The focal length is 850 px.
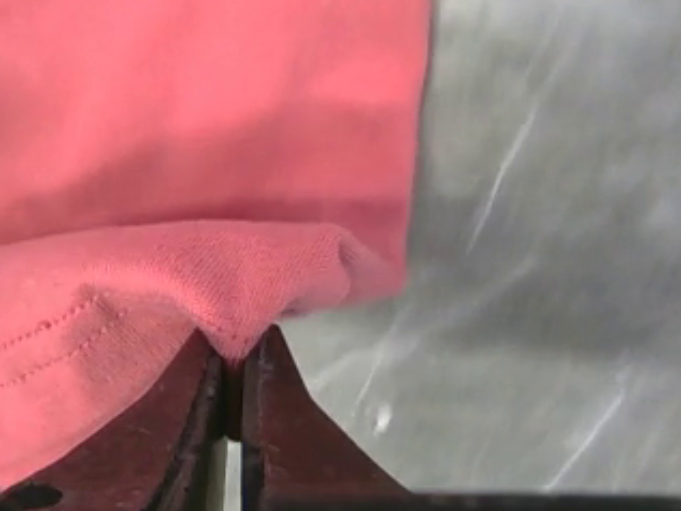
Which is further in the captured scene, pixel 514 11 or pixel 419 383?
pixel 419 383

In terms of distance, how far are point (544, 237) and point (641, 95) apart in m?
0.04

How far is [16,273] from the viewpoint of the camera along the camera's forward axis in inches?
6.23

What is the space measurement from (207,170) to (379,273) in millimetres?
43

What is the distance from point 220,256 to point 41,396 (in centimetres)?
5.7

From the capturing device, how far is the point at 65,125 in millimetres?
177

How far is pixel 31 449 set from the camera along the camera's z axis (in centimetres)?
17.5

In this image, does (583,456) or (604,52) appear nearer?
(604,52)

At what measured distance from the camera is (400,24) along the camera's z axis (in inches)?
6.55

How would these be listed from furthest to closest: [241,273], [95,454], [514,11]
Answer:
[514,11], [241,273], [95,454]

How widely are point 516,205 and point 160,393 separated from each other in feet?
0.33

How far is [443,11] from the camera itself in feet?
0.55

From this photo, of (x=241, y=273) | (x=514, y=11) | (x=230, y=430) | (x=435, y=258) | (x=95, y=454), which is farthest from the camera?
(x=435, y=258)

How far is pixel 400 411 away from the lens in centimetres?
20.3

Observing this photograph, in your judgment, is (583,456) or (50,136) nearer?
(50,136)

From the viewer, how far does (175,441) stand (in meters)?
0.09

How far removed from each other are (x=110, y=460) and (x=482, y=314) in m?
0.12

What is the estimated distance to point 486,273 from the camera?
0.19 m

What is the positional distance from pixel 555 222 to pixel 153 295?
8.9 cm

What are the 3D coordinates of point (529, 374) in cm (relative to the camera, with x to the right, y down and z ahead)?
(4.3, 2.7, 19.8)

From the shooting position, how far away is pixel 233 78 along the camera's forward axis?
0.17 m

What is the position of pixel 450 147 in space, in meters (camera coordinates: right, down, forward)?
(0.022, -0.023, 0.178)

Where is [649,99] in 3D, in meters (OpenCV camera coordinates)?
(0.062, -0.031, 0.173)
